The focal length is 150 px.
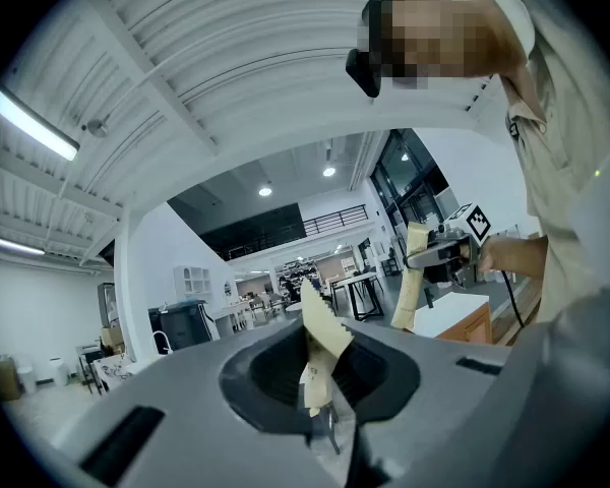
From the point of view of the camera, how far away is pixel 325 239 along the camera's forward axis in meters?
7.232

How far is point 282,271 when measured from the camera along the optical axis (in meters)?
7.485

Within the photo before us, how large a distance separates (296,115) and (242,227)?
763.7 cm

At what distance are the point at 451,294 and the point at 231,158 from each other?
2.548 meters

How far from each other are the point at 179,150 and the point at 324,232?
645.8 cm

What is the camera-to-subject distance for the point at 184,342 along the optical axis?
57.06 inches

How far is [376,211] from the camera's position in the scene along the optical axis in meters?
6.475

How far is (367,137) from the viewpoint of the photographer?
440.2 cm

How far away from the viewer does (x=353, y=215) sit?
7.437 m

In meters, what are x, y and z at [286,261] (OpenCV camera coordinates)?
(-0.944, 0.893, 7.637)

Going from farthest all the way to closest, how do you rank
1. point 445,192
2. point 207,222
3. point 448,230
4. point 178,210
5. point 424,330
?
point 207,222
point 178,210
point 445,192
point 424,330
point 448,230

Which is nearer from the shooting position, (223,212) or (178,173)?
(178,173)

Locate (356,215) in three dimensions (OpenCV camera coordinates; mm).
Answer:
(2581, -1468, 7416)

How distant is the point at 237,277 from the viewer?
7.922 meters

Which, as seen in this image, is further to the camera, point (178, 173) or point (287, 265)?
point (287, 265)

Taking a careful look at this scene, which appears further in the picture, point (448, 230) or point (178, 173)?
point (178, 173)

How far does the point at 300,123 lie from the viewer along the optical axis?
1.333 m

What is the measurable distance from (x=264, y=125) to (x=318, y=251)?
681.8 cm

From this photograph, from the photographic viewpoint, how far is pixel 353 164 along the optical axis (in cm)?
632.1

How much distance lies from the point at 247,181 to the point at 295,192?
2.468 metres

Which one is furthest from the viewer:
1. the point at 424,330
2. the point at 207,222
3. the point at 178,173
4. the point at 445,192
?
the point at 207,222

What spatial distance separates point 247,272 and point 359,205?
6872 millimetres

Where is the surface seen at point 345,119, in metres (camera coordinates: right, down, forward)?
(0.404, -1.294, 1.302)
